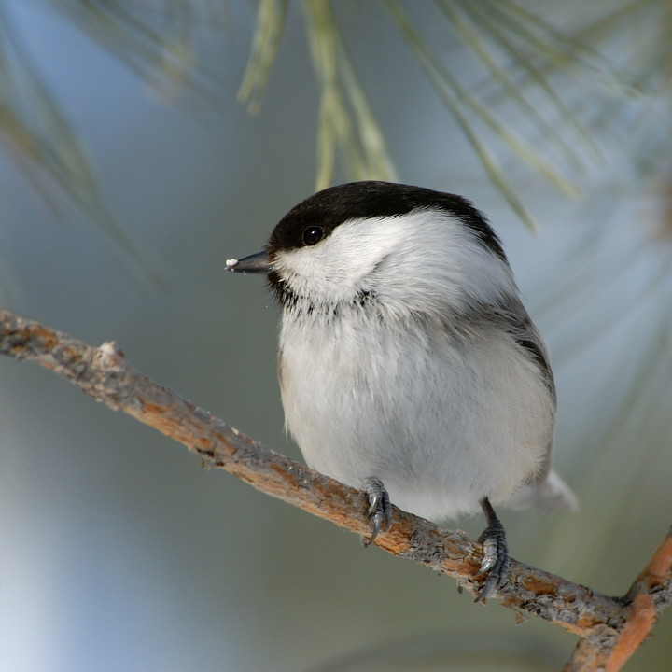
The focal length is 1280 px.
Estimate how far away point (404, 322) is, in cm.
27.4
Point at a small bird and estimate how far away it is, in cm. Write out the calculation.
Location: (413, 357)
Opposite edges: (323, 192), (506, 569)
Span in the image = √((506 − 323)² + (569 − 192)²) = 419 px
Actual span ≈ 9.3 cm
Distance from the camera = focal length × actual span ÷ span in the image = 1280 × 9.3 ÷ 419 = 28.4 cm
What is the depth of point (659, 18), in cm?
27.8
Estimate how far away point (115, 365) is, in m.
0.203
